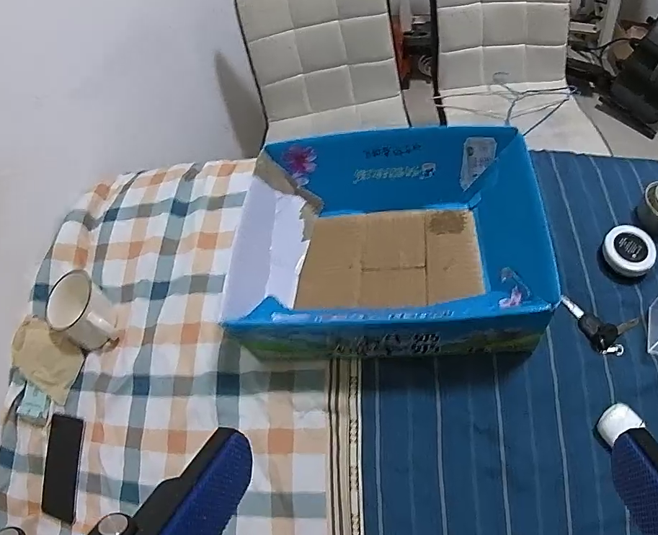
The distance from the camera to the spot at pixel (x=253, y=178) is 528 mm.
The image puts the spot at pixel (x=538, y=6) at a depth of 929 mm.
Checking the spot at pixel (x=321, y=216) against the spot at pixel (x=106, y=34), the farther from the camera turns out to be the spot at pixel (x=106, y=34).
The z-distance from the camera to the spot at pixel (x=146, y=96) is 903 mm.
The distance from the spot at pixel (x=321, y=216) to the spot at pixel (x=538, y=6) is 887 mm.
